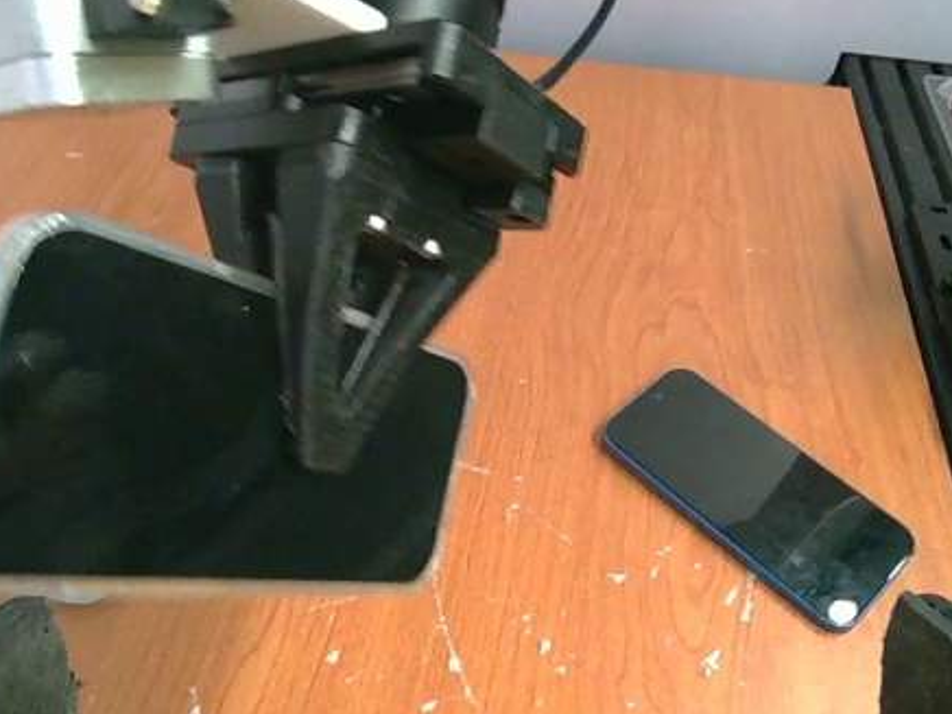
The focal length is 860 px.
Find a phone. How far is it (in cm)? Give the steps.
Location: (789, 520)
Endpoints: (635, 399), (883, 592)
Size in pixels = sqrt((883 - 635)**2 + (592 - 399)**2) = 314 px
True size ~ 14.7 cm
Distance from the camera = focal length * true size / size in pixels = 860 * 14.7 / 314 = 40.3 cm
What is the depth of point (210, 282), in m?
0.190
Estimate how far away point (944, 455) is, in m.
0.445
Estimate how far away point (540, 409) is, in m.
0.462
